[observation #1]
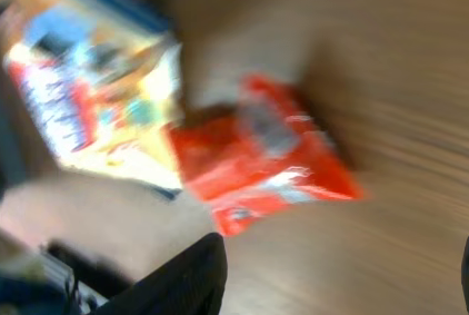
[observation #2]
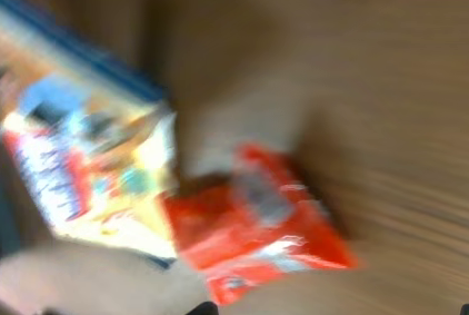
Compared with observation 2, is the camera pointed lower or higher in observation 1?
lower

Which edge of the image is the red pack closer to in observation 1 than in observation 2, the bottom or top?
top

